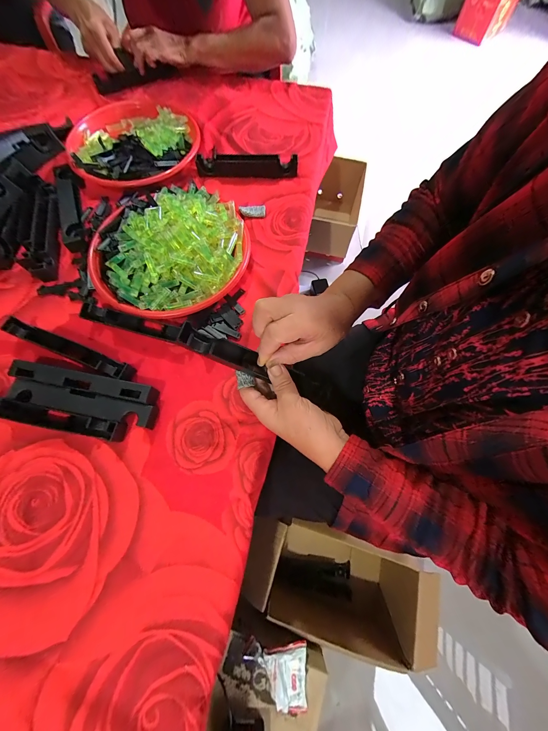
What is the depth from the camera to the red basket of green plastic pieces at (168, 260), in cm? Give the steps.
Edge pixels: (87, 252), (249, 251)
Physical size across the line of sight ≈ 26.2 cm
Size in the image = √((249 − 87)² + (252 − 251)²) = 162 px
Focal length ≈ 270 px
Distance = focal length × physical size / size in the image = 270 × 26.2 / 162 = 43.7 cm
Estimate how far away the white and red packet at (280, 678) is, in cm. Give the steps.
Edge pixels: (291, 643), (291, 715)
Physical size across the line of sight ≈ 13.6 cm
Size in the image = 715 − 643 = 72 px
Distance = focal length × physical size / size in the image = 270 × 13.6 / 72 = 51.0 cm
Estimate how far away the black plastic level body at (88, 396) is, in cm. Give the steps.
Edge pixels: (9, 388), (156, 418)
Physical size across the line of sight ≈ 20.7 cm
Size in the image = √((156 − 9)² + (418 − 388)²) = 150 px
Distance = focal length × physical size / size in the image = 270 × 20.7 / 150 = 37.3 cm
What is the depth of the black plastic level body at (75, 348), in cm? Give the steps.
Edge pixels: (3, 323), (134, 378)
Physical size across the line of sight ≈ 20.5 cm
Size in the image = √((134 − 3)² + (378 − 323)²) = 142 px
Distance = focal length × physical size / size in the image = 270 × 20.5 / 142 = 39.0 cm
